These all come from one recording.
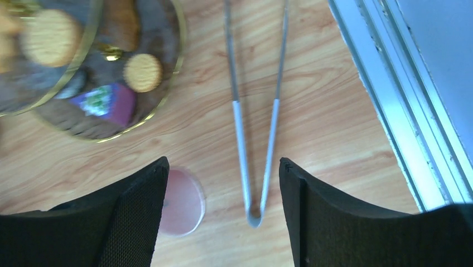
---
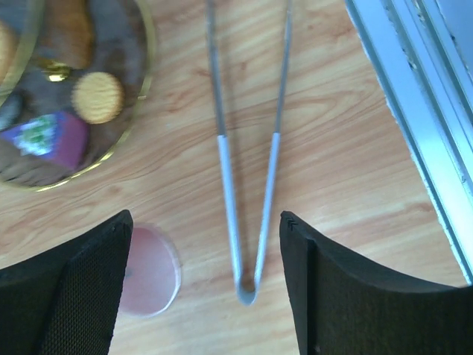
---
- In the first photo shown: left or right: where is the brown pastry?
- left
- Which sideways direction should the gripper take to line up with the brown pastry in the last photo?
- left
